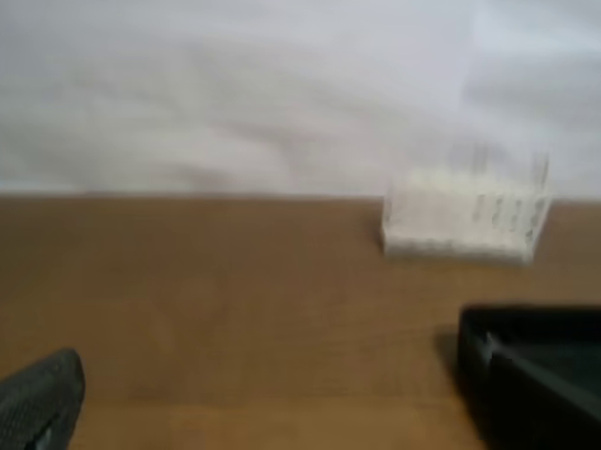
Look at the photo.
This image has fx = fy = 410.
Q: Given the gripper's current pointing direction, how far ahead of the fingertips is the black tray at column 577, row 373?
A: 18.3 centimeters.
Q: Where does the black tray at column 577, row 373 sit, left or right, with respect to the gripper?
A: Pretty sure it's right.
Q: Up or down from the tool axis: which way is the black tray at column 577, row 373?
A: It's down in the gripper's frame.
